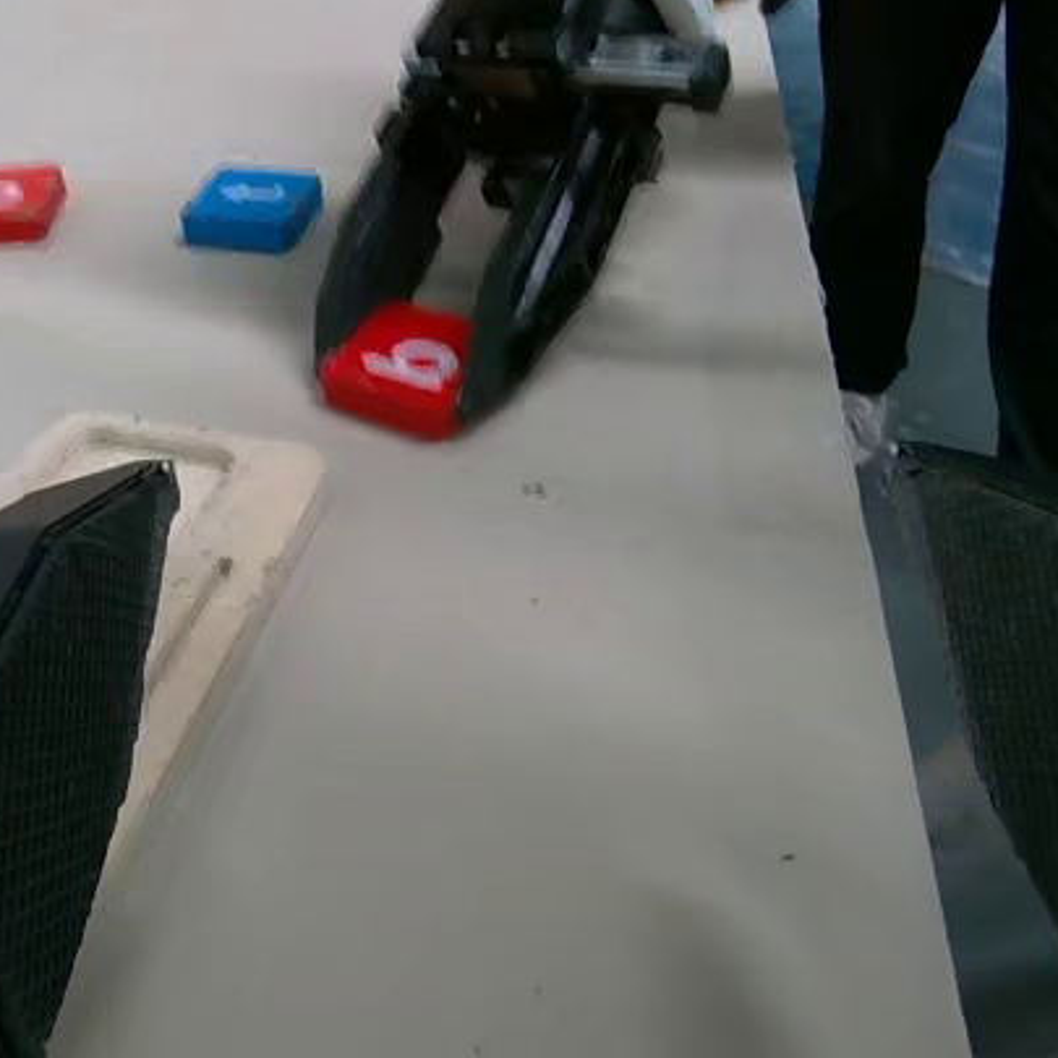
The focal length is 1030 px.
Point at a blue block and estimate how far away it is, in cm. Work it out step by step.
Location: (254, 207)
Edges: (187, 206), (320, 214)
Apparent span = √((320 − 187)² + (214 − 206)²) = 133 px
True span ≈ 3.6 cm
Depth = focal length × true span ÷ apparent span = 1030 × 3.6 ÷ 133 = 27.9 cm
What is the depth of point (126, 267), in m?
0.270
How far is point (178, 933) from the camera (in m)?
0.132
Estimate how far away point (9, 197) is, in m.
0.286
